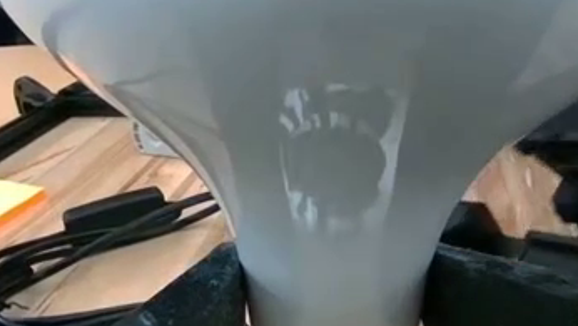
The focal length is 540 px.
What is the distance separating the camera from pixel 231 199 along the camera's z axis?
8.2cm

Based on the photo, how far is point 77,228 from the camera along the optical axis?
30.9 centimetres

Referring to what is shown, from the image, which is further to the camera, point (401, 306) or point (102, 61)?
point (401, 306)

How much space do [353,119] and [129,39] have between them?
0.089 ft

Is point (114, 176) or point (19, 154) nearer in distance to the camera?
point (114, 176)

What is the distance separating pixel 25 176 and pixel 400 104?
0.42m

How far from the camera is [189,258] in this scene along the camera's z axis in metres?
0.30

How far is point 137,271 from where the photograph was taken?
0.950 ft

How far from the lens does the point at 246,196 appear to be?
0.08 metres

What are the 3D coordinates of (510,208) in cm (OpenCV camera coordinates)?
(12.5, 2.6, 31.0)

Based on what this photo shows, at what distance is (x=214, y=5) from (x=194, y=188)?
0.33m

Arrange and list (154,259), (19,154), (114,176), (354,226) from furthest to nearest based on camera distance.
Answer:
(19,154) → (114,176) → (154,259) → (354,226)

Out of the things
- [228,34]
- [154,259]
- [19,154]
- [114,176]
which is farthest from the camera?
[19,154]

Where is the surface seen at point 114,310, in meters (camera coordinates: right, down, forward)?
(-0.083, 0.069, 0.250)

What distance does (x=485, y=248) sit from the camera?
0.673 feet

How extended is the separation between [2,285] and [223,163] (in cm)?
25.6

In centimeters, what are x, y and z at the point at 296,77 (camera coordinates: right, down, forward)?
(0.1, -0.9, 6.0)

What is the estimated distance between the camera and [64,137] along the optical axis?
0.49 meters

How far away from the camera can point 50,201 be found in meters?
0.38

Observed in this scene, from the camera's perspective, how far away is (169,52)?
0.06m

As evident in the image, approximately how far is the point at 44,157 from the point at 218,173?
1.390 ft

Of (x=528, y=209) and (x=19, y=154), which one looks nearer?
(x=528, y=209)

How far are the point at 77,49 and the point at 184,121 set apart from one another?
0.02 metres
